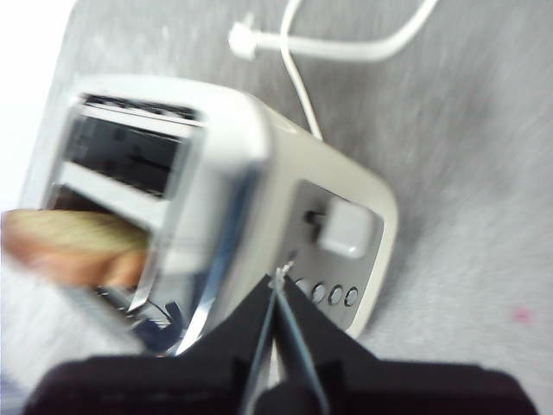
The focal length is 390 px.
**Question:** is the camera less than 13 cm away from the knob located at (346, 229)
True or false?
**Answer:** false

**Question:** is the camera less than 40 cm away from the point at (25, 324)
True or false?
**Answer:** false

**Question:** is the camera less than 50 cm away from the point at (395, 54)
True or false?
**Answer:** true

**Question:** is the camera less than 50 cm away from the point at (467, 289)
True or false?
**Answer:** true

